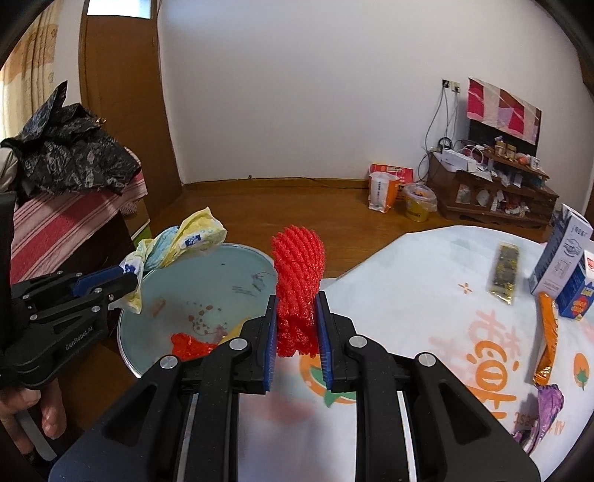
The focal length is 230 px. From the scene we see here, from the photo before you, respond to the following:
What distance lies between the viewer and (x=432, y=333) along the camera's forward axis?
175mm

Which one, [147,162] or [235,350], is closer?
[235,350]

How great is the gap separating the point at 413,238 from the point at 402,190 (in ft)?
4.559

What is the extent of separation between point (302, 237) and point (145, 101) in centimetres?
210.5

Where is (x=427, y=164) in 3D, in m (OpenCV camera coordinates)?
(1.160, -0.687, 1.667)

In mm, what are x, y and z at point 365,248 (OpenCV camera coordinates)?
(407, 35, 1275)

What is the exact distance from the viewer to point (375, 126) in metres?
1.602

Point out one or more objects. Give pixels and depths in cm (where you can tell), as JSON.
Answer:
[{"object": "dark snack packet", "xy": [505, 274]}, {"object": "table", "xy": [426, 278], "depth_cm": 23.1}, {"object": "purple wrapper", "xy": [546, 412]}, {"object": "red foam net sleeve", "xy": [299, 270]}, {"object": "orange stick wrapper", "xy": [548, 333]}, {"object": "bag", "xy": [185, 237], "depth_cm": 19.9}]

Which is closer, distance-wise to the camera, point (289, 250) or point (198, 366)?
point (198, 366)

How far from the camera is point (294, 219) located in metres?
1.569

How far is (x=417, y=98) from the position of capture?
4.459ft

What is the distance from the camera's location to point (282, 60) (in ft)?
4.525

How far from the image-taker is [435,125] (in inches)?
57.24

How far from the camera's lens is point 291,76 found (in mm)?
1458

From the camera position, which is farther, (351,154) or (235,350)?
(351,154)

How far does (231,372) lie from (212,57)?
2203mm

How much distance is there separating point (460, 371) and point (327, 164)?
1.924 meters

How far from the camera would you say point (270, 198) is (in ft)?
6.067
